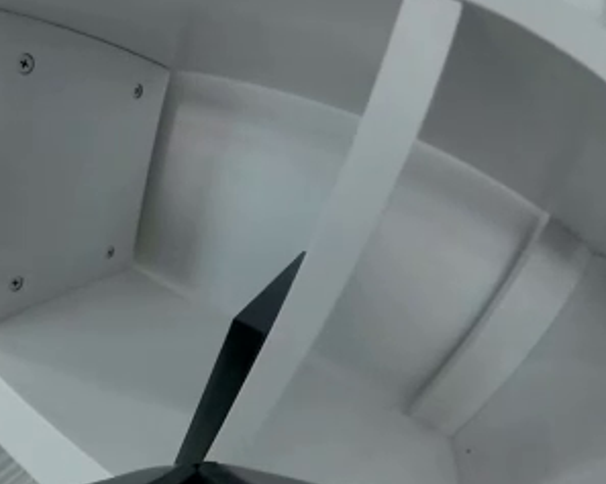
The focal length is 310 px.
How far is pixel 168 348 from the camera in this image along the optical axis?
27.3 cm

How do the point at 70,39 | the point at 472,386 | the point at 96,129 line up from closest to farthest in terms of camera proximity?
1. the point at 70,39
2. the point at 96,129
3. the point at 472,386

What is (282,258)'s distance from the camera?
356 mm

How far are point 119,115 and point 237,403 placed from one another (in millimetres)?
303

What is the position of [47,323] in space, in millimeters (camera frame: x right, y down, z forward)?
(-241, 70, 220)

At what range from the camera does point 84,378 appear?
0.622ft

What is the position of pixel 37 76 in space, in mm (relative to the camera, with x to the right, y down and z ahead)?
(-185, -141, 173)

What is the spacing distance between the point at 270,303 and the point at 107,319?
231 mm

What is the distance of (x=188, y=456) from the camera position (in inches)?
5.31

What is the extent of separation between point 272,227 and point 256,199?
0.120ft

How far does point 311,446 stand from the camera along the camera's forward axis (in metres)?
0.24

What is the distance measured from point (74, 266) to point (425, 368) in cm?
41.7

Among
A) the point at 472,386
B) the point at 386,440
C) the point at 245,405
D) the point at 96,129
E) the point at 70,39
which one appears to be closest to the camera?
the point at 245,405

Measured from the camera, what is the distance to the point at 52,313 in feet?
0.77

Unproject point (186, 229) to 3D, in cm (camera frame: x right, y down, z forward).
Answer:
(-14.3, -1.9, 37.2)

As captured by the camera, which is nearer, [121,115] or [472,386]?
[121,115]

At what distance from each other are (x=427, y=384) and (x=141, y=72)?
0.46m

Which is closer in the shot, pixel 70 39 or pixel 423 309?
pixel 70 39

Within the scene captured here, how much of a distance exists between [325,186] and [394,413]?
266 millimetres

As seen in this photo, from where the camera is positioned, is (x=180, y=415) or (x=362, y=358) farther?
(x=362, y=358)

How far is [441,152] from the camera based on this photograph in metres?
0.31

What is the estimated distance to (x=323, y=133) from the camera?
0.33 meters

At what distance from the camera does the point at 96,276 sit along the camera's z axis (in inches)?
12.59
